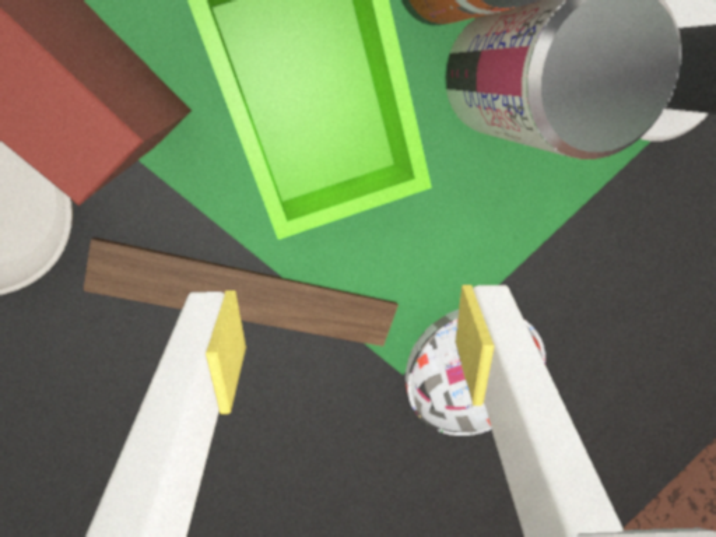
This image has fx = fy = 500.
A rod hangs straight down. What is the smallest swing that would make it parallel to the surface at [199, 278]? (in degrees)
90
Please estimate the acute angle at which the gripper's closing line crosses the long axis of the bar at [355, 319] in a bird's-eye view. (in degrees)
18
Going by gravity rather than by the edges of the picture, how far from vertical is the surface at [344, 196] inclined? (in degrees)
1
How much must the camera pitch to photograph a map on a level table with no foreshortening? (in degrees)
24
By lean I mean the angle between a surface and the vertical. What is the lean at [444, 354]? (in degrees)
90
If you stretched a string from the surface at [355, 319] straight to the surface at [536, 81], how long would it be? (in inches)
7.9
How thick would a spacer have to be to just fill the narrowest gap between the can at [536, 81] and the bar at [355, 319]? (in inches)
5.1
